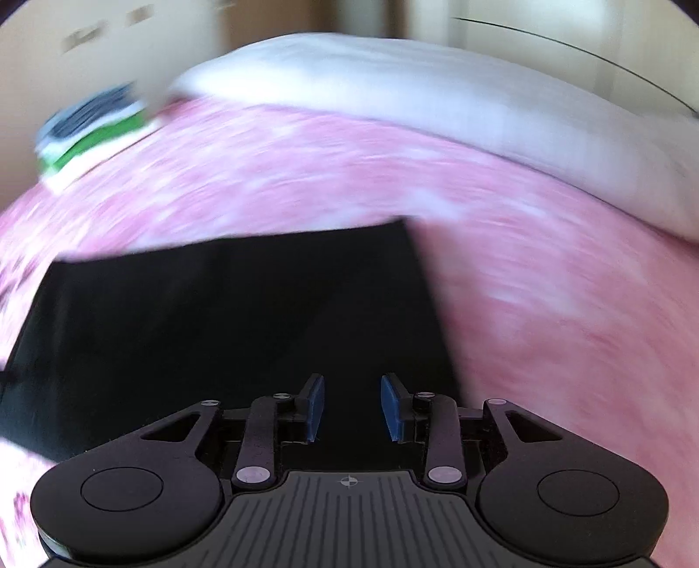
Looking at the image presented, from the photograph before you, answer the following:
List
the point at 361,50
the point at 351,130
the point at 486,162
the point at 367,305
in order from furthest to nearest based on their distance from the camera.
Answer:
the point at 361,50, the point at 351,130, the point at 486,162, the point at 367,305

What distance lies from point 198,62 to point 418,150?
1.724 meters

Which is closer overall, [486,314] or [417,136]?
[486,314]

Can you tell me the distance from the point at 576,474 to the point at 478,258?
0.988ft

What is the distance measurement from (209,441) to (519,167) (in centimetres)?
54.1

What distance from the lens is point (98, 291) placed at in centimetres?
27.0

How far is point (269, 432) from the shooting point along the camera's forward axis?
0.075m

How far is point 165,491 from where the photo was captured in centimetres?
4.8

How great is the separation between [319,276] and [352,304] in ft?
0.144

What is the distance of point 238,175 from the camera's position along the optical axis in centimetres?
45.8

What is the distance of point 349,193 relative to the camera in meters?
0.406

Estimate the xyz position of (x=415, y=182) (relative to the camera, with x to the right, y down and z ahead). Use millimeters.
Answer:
(86, -170, 419)

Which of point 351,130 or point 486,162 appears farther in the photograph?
point 351,130

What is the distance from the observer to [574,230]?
35.2 cm

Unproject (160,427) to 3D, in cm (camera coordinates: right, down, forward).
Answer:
(-5.1, 3.2, 7.2)

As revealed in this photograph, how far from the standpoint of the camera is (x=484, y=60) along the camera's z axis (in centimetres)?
66.0

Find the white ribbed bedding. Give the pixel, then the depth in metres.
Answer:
[437, 105], 0.452 metres

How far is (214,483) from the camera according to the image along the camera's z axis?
5.3 centimetres
